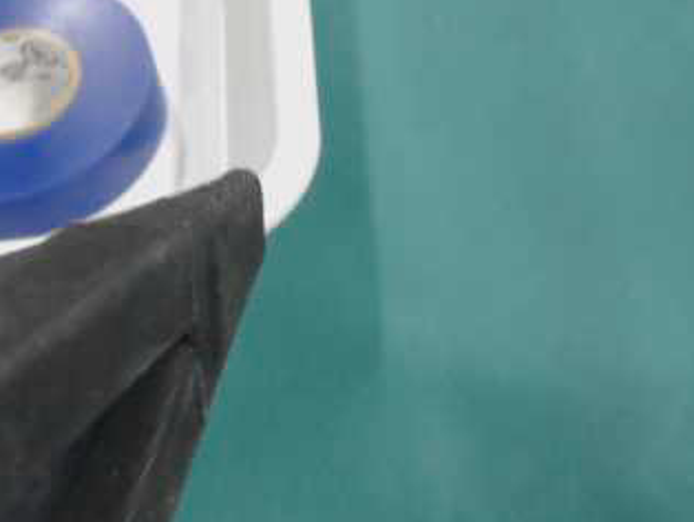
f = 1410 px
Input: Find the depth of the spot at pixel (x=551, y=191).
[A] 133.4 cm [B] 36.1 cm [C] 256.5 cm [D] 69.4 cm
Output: B
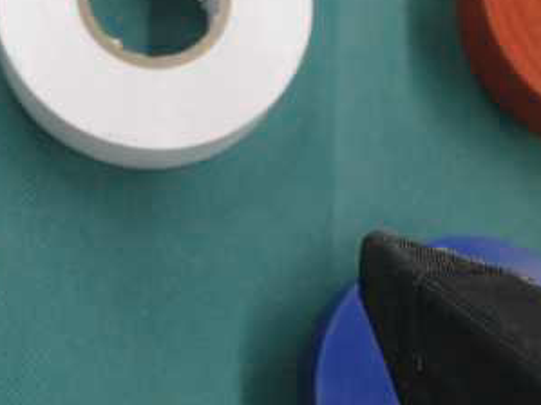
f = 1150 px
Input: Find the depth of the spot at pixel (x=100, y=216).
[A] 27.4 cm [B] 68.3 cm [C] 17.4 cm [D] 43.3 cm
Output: A
